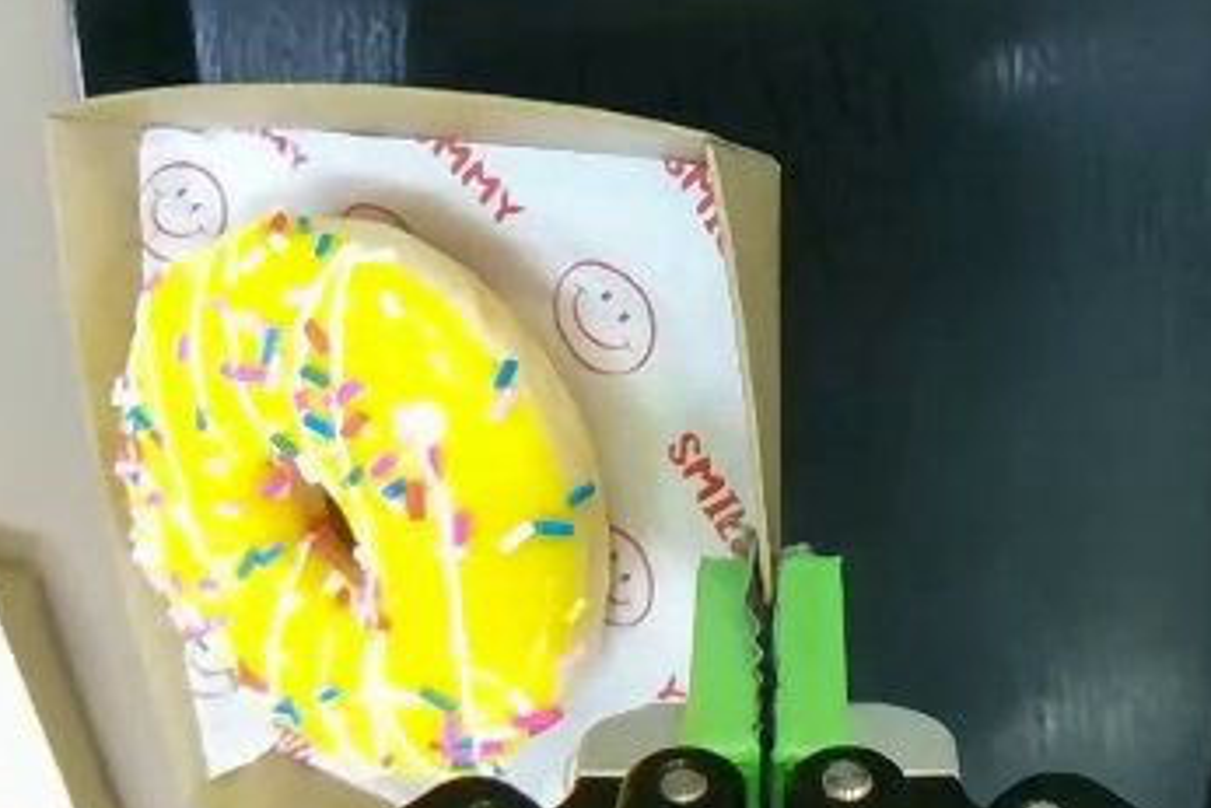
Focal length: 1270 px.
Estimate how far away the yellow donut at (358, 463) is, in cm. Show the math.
Real size: about 8.0 cm
Edge pixels: (169, 274), (559, 691)
Apparent size = sqrt((559 - 169)^2 + (691 - 274)^2) = 571 px
Distance from the camera = focal length * real size / apparent size = 1270 * 8.0 / 571 = 17.8 cm
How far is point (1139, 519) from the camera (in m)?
0.29
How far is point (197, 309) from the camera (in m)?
0.17
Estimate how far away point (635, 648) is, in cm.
17.5
